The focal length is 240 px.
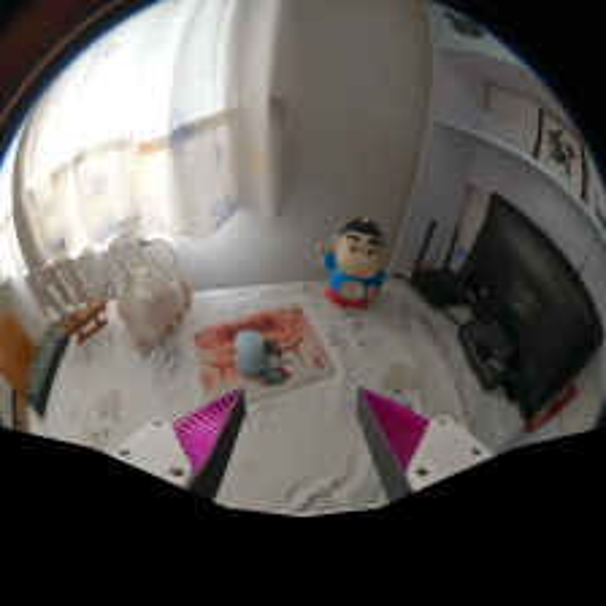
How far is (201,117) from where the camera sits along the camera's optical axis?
1.235 ft

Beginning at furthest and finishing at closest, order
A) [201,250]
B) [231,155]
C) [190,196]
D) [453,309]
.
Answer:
[201,250]
[453,309]
[231,155]
[190,196]

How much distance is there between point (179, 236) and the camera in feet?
2.307

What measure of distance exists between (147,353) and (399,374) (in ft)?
1.838

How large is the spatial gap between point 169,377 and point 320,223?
65.8cm

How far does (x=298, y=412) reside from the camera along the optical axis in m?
0.400

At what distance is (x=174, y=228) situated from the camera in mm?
589

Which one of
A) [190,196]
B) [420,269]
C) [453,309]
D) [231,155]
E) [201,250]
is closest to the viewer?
[190,196]

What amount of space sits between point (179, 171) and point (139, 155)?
0.146 metres

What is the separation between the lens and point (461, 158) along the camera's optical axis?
595mm

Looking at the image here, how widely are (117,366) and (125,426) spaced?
150 millimetres

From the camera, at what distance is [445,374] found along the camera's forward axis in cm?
46.6

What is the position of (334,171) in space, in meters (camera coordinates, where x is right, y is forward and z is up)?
(0.097, 0.661, 0.410)

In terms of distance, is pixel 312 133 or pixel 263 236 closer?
pixel 312 133

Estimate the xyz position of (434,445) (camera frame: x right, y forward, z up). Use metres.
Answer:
(0.056, 0.075, -0.061)

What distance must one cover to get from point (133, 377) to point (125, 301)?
0.540 feet

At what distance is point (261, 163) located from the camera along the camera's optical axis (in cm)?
54.2

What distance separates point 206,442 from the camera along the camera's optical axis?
86 mm

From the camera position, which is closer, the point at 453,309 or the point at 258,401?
the point at 258,401

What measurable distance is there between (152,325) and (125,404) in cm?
18.6

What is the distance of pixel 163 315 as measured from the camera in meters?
0.458

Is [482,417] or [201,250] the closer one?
[482,417]

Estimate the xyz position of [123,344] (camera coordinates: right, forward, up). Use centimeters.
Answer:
(-43.6, 44.0, -10.4)
